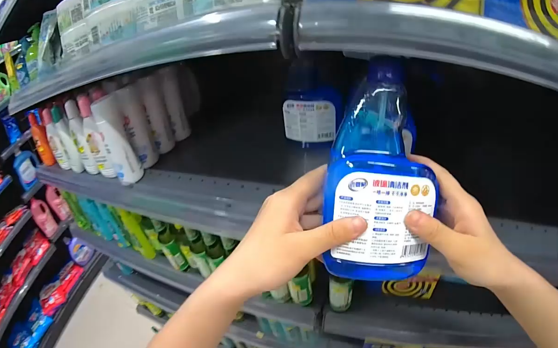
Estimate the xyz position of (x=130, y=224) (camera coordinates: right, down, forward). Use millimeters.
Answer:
(-337, 103, 574)

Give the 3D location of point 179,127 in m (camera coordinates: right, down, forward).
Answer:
(-0.202, -0.095, 0.548)

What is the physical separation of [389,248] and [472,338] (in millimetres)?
413

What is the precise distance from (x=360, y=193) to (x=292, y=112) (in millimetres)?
265

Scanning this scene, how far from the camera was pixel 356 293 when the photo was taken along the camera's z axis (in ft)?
1.58

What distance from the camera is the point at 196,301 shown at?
0.22 meters

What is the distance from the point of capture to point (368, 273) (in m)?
0.22

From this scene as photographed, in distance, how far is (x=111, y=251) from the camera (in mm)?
876

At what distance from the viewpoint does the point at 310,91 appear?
446 millimetres

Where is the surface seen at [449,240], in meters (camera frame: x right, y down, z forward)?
(0.126, 0.049, 0.182)

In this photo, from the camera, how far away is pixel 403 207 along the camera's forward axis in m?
0.20

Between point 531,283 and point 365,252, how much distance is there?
161 millimetres

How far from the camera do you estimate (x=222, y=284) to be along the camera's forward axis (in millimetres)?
210

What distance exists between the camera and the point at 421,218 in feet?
0.63

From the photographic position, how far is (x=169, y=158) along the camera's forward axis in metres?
0.52
